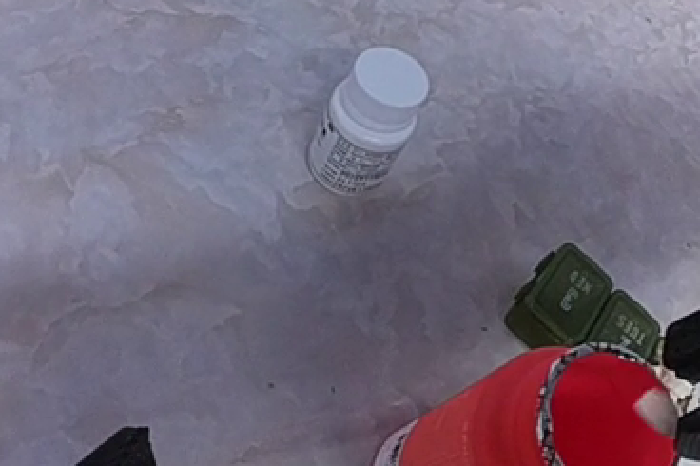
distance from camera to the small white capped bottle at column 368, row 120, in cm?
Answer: It's roughly 24.0 cm from the lens.
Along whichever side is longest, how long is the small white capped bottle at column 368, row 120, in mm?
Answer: I make the small white capped bottle at column 368, row 120 about 63 mm.
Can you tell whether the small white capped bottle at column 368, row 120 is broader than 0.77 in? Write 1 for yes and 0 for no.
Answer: 1
